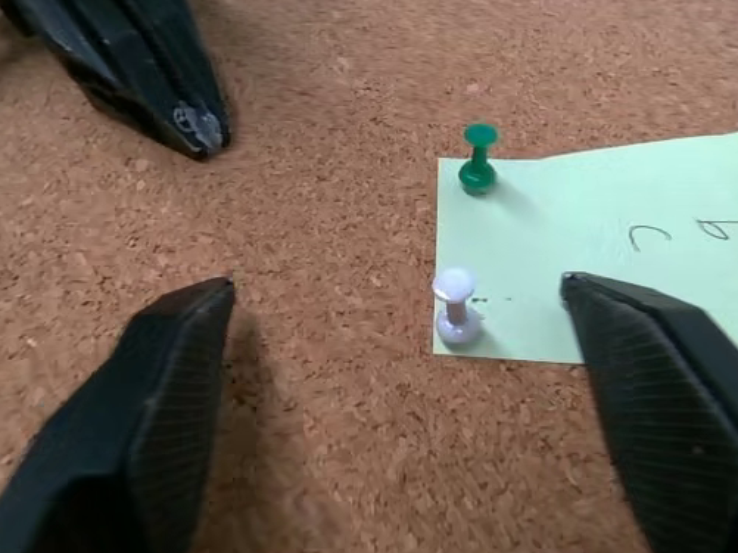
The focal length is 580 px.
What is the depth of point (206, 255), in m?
0.120
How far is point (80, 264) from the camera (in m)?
0.121
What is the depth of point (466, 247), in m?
0.117
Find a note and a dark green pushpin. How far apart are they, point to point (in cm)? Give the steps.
Note: pixel (709, 220), depth ≈ 11.7 cm
Dark green pushpin: pixel (476, 176), depth ≈ 12.3 cm
Gap across the image ≈ 4.7 cm
Depth gap = 12.3 − 11.7 = 0.6 cm
Straight-line distance = √(gap across the image² + depth gap²) = √(4.7² + 0.6²) = 4.7 cm
